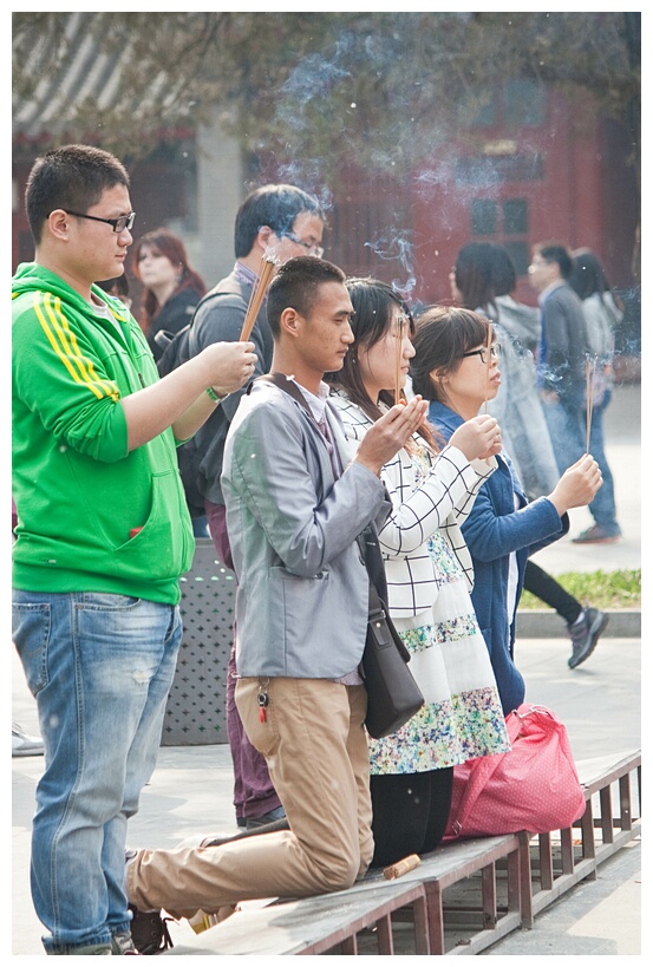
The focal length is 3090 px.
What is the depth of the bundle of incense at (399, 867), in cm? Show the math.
Endpoints: (384, 877), (420, 858)
Physical size ≈ 8.6 cm
Size in the image = √((420 − 384)² + (877 − 858)²) = 41 px
Distance = focal length × physical size ÷ size in the image = 3090 × 8.6 ÷ 41 = 648.1 cm
